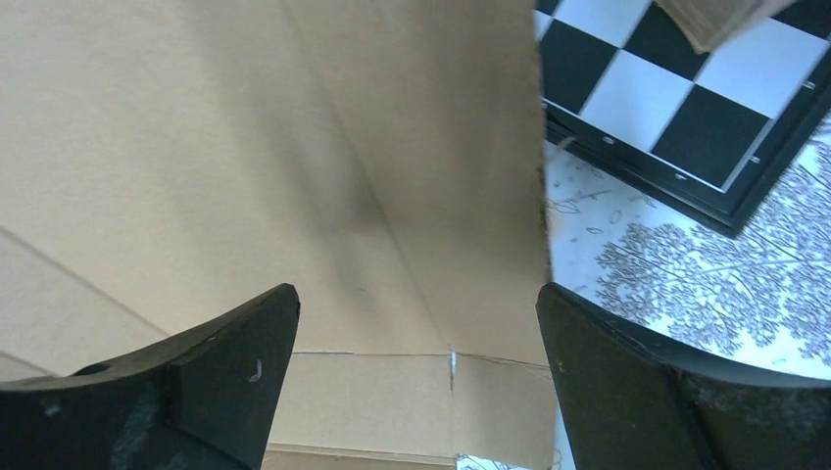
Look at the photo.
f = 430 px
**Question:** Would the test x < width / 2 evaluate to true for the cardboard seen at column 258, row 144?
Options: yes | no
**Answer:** yes

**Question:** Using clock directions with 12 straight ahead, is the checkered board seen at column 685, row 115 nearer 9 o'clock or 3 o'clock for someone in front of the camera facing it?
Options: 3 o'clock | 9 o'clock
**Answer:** 9 o'clock

